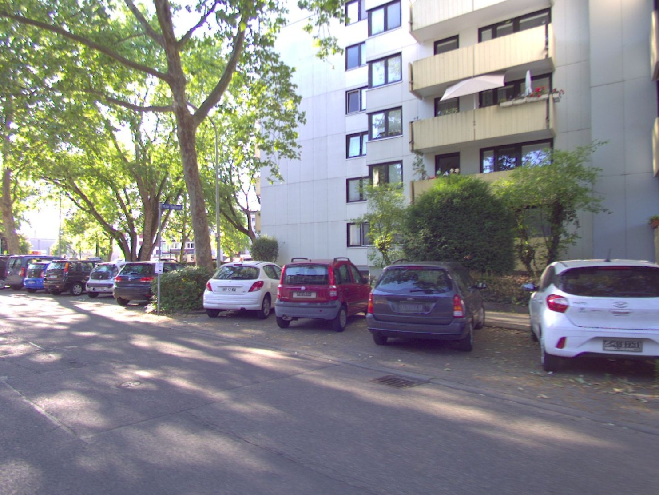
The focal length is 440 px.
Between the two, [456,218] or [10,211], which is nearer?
[456,218]

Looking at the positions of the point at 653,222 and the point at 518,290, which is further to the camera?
the point at 653,222

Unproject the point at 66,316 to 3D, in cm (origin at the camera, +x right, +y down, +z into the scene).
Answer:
(-848, 216, 1352)

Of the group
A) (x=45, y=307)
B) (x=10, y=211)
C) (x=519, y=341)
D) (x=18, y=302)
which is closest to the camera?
(x=519, y=341)

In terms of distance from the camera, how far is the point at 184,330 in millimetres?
10723

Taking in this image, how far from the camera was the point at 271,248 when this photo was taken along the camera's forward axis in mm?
29424

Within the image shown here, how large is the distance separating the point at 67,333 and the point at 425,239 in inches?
406

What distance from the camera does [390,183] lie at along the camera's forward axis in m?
23.8

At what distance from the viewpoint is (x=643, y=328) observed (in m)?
5.64

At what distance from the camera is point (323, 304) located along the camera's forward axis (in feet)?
30.5

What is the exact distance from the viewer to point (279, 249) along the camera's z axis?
3088 cm

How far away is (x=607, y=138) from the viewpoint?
47.3 ft

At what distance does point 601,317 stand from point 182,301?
10440 millimetres

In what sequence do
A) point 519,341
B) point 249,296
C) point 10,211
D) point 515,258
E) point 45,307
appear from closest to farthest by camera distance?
1. point 519,341
2. point 249,296
3. point 515,258
4. point 45,307
5. point 10,211

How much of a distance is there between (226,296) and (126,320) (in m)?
3.91

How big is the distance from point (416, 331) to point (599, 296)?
2432 millimetres

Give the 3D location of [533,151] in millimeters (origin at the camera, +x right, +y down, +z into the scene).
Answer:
(8853, -4073, 20434)

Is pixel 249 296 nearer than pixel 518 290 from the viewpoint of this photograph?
Yes

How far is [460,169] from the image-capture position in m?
25.1

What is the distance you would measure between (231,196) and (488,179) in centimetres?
3383

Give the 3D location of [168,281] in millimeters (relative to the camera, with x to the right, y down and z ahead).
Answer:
(-4778, 969, 12715)

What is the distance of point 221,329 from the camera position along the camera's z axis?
1091cm

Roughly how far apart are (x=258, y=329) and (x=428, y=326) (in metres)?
5.29
